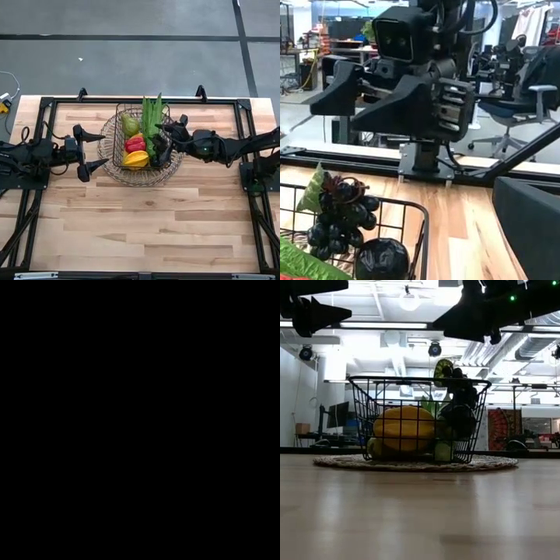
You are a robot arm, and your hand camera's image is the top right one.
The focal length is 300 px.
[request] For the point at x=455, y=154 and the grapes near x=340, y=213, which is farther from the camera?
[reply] point at x=455, y=154
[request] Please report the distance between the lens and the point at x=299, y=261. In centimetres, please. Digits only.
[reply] 32
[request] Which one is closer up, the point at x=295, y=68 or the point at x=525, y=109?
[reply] point at x=525, y=109
